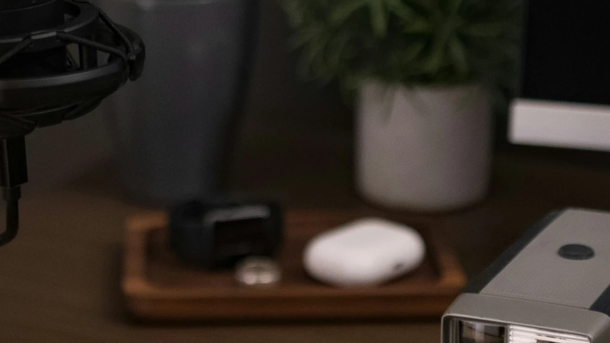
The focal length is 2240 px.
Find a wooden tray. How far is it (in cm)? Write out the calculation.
Location: (292, 292)
Endpoints: (123, 278), (464, 278)
Apparent span = 464 - 123 = 341 px
Real span ≈ 18.5 cm
Distance = focal length * real span / apparent span = 2240 * 18.5 / 341 = 121.5 cm
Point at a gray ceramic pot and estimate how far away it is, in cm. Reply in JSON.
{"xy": [182, 90], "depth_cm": 137.7}
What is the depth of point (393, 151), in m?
1.377
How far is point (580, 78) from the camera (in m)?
1.224
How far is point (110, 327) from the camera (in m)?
1.210
